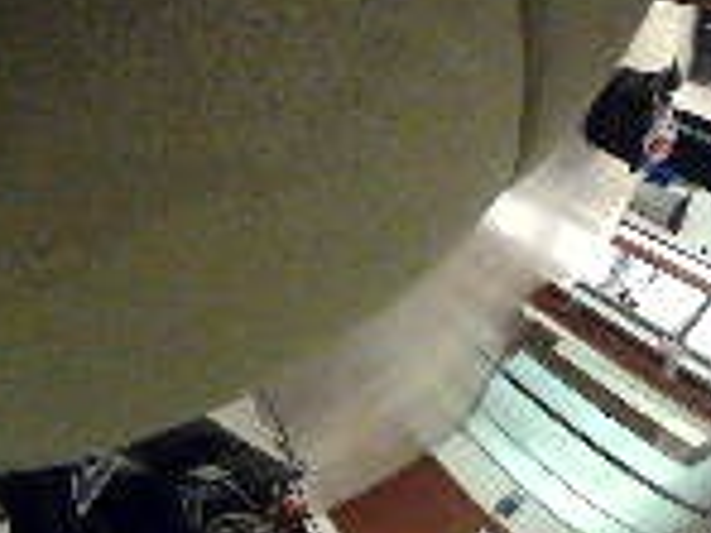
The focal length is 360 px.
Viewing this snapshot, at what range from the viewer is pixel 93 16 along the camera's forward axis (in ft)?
0.17

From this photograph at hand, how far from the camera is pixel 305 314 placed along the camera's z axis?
178mm

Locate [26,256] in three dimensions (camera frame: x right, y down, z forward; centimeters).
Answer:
(-9.2, 0.9, 8.3)

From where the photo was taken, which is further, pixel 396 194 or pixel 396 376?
pixel 396 376

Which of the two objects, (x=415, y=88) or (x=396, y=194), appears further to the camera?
(x=396, y=194)

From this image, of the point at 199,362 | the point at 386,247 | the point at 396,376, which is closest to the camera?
the point at 199,362

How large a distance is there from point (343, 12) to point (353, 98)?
0.03 m

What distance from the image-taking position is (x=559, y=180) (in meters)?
1.78

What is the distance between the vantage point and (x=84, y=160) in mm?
74

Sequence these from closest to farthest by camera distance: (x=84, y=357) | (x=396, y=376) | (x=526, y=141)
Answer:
(x=84, y=357) < (x=526, y=141) < (x=396, y=376)

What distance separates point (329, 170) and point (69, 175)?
8.5cm

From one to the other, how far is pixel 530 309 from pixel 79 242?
117.68 inches

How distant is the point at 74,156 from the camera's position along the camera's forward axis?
72mm

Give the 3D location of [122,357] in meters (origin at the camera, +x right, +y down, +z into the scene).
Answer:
(-0.085, 0.044, 0.133)

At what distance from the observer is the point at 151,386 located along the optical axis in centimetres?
15.6

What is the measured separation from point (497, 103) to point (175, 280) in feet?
0.56

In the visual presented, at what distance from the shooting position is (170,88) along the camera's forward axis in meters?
0.07

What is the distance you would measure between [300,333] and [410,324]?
1.37m

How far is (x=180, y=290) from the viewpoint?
0.406ft

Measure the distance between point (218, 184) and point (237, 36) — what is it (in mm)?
46

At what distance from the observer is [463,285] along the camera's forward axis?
5.370ft

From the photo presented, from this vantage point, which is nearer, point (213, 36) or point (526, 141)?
point (213, 36)

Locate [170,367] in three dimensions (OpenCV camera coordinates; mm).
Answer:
(-73, 49, 152)
